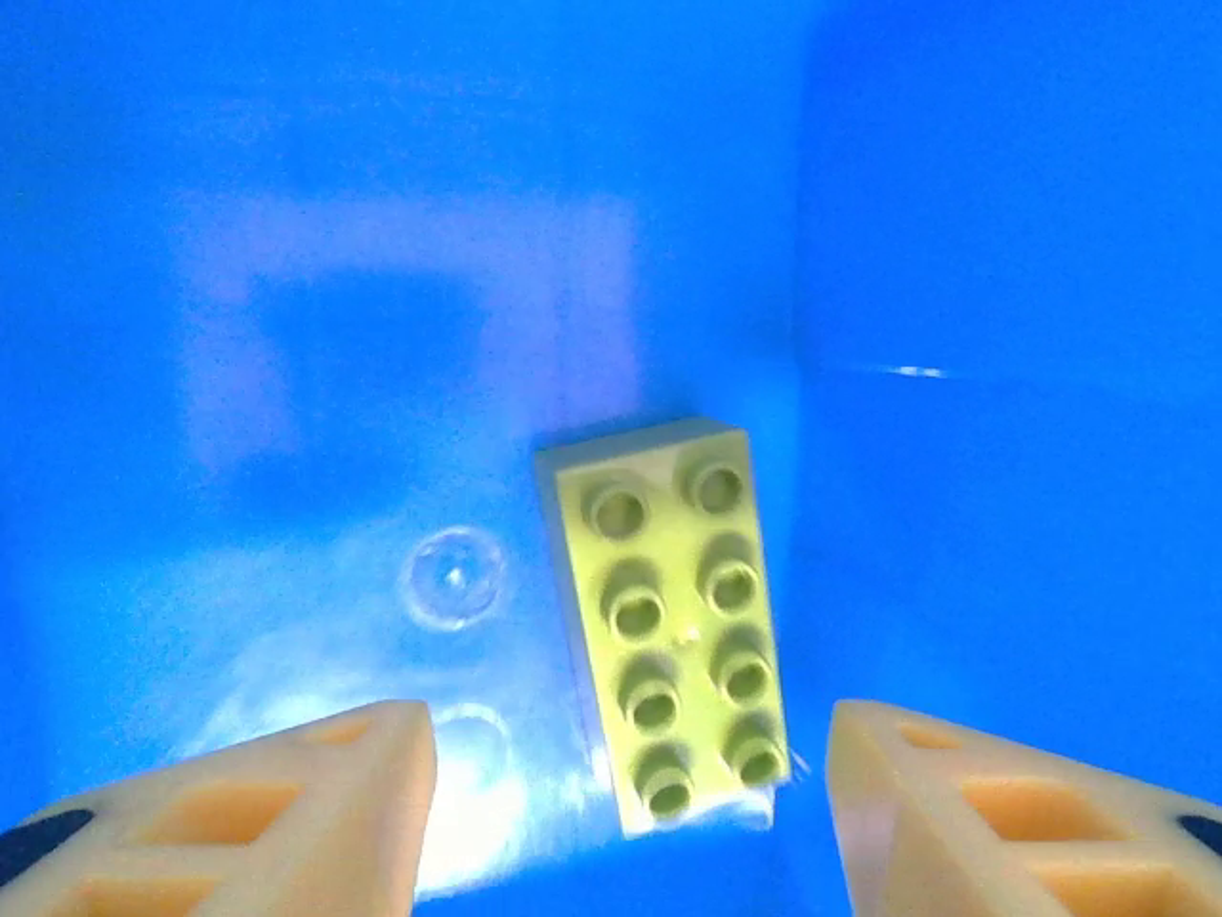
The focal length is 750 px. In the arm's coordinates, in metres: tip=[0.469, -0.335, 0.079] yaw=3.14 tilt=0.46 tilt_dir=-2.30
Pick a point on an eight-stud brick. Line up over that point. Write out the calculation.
Eight-stud brick: pixel (669, 619)
Where the gripper would land: (579, 666)
Error right in the picture ≈ 0.014 m
Error up in the picture ≈ 0.006 m
Picture right, in the arm's axes = (cos(yaw), sin(yaw)) = (cos(3.14), sin(3.14)) = (-1.000, 0.002)
Picture up, in the arm's axes = (-sin(yaw), cos(yaw)) = (-0.002, -1.000)
Move = error right · picture right + error up · picture up = 0.014 · (-1.000, 0.002) + 0.006 · (-0.002, -1.000) = (-0.014, -0.006) m
Goal = tip + move = (0.469, -0.335) + (-0.014, -0.006) = (0.455, -0.341) m
Length of the move = √((-0.014)² + (-0.006)²) = 0.015 m
Lined up already (within 0.02 m)? 0.015 < 0.02, so yes
